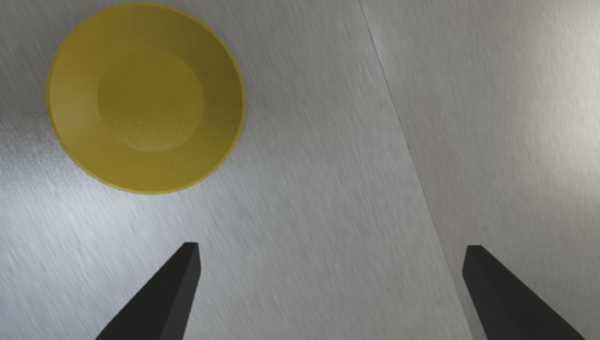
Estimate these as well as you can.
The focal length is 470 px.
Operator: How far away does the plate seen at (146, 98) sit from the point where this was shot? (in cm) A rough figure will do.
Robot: 42 centimetres
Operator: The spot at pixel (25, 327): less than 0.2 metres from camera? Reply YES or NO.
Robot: NO
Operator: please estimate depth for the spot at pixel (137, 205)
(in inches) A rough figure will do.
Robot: 17 inches
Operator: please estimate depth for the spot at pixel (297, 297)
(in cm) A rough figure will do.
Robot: 49 centimetres
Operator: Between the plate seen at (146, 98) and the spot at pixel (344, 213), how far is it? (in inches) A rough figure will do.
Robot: 9 inches
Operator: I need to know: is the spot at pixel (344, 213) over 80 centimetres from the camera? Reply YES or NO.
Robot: NO
